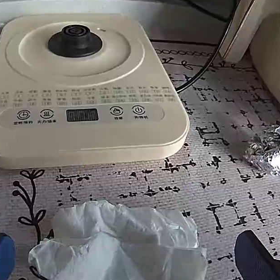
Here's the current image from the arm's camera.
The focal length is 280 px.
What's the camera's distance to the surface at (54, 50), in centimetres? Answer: ~25.8 centimetres
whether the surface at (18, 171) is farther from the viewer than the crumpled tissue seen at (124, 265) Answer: yes
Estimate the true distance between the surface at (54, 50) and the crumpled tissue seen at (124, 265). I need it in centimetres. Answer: ~20.8 centimetres
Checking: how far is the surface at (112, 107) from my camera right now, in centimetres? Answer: ~21.9 centimetres
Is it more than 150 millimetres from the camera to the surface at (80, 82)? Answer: yes
